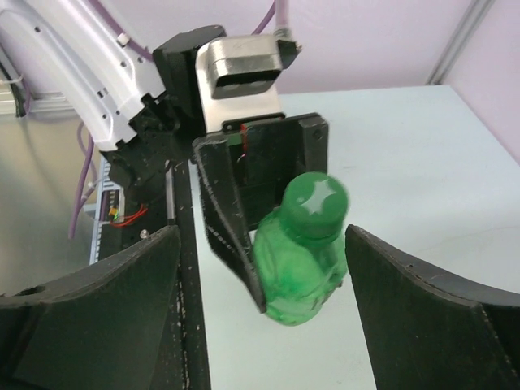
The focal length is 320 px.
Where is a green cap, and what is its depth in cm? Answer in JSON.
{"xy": [314, 203], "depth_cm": 14.2}
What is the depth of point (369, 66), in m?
0.81
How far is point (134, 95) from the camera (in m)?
0.32
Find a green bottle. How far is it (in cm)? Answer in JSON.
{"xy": [298, 247], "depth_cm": 16.2}
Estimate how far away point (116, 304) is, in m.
0.09
